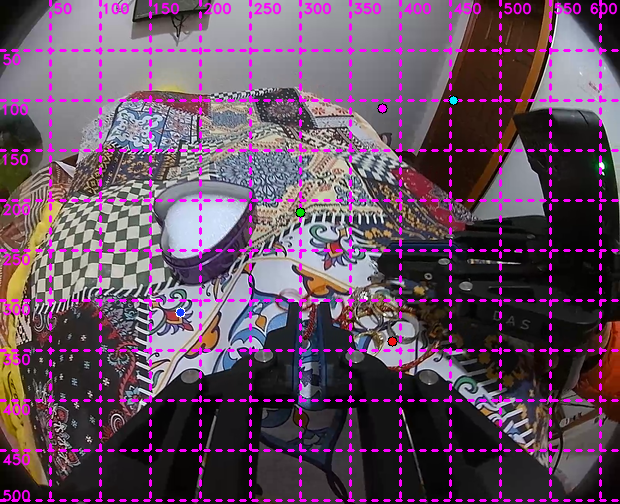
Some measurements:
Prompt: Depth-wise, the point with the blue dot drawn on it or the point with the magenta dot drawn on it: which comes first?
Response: the point with the blue dot drawn on it

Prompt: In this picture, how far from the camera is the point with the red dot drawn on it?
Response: 0.132 m

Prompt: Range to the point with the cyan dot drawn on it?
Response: 1.436 m

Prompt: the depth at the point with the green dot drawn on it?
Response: 0.218 m

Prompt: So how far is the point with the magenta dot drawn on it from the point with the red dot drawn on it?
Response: 1.915 m

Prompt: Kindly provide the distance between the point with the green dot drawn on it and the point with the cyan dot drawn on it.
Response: 2.095 m

